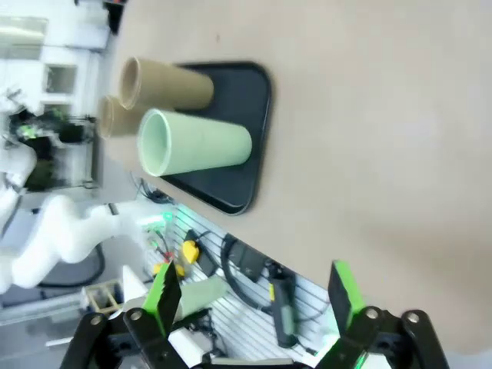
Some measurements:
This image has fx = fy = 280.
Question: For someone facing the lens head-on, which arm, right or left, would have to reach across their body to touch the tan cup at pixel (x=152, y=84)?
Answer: Left.

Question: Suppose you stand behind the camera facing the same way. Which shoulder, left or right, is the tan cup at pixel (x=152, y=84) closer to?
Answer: Left.

